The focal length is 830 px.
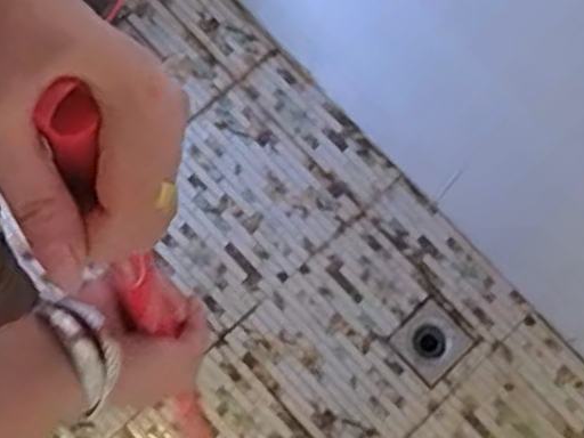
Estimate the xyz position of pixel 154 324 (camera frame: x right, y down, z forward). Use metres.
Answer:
(-0.076, 0.058, 0.464)

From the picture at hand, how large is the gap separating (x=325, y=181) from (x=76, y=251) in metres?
1.053

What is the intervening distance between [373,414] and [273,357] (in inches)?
6.79

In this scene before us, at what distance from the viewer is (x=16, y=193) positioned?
28.1cm

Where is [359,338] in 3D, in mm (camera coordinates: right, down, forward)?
(104, 183, 1277)

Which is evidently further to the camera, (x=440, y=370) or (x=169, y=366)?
(x=440, y=370)

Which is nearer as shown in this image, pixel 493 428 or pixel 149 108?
pixel 149 108

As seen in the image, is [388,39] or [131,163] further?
[388,39]

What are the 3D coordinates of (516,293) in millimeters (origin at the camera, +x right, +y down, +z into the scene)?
(352, 117, 1300)

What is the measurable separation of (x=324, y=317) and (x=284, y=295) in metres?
0.070

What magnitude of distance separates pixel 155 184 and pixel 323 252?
1014mm

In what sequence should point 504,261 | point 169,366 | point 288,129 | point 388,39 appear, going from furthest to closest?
point 288,129
point 504,261
point 388,39
point 169,366

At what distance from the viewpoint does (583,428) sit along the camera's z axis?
1252 millimetres

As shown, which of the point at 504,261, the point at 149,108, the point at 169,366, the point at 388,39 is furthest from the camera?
the point at 504,261

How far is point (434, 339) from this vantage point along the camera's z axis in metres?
1.289

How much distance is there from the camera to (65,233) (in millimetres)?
286

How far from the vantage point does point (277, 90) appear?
135.8cm

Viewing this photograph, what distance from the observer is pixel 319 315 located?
1.284 meters

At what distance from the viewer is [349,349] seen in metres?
1.271

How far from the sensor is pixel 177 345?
0.484 meters

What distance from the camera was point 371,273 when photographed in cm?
130.1

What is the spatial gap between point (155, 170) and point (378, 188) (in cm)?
105.3

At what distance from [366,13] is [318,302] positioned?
44.9 cm
